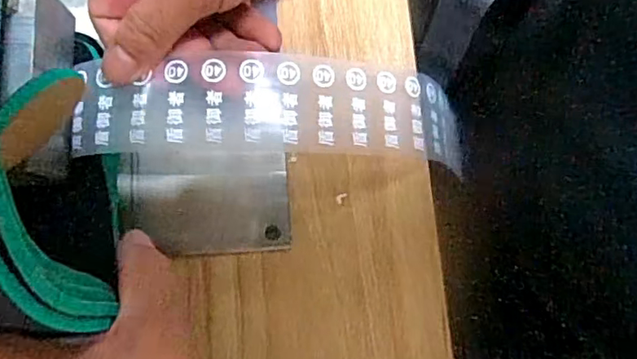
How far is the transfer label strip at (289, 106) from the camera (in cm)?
25.0
